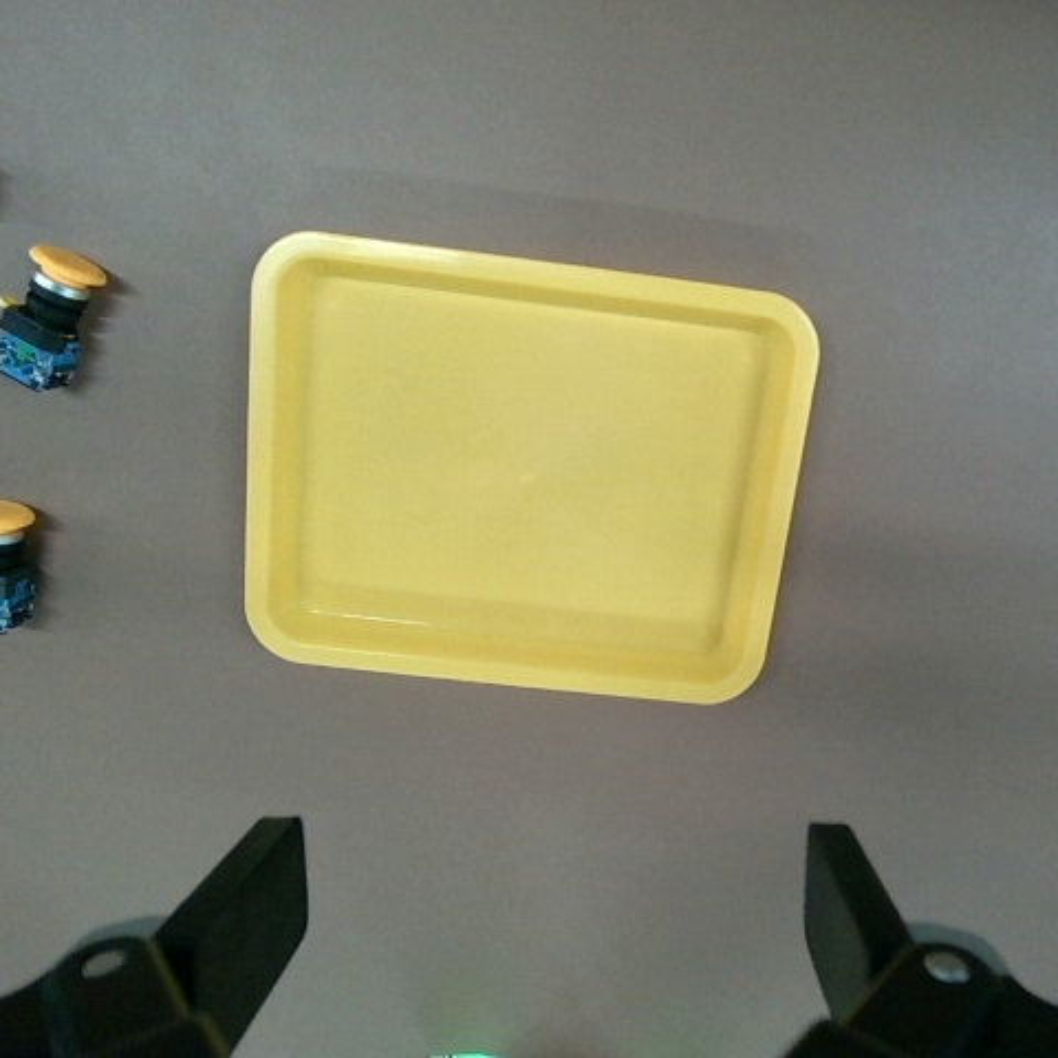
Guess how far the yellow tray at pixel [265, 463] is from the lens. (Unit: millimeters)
Somewhere near 517 mm.
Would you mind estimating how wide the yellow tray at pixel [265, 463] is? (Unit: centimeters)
It's about 33.5 cm across.
